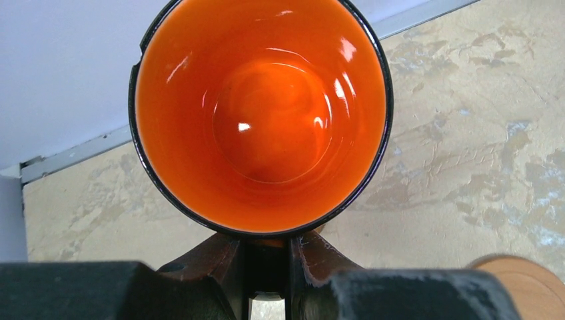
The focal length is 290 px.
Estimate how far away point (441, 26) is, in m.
0.303
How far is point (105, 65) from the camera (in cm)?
27.4
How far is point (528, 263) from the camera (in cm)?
23.9
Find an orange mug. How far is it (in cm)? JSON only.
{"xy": [262, 85], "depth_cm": 13.7}
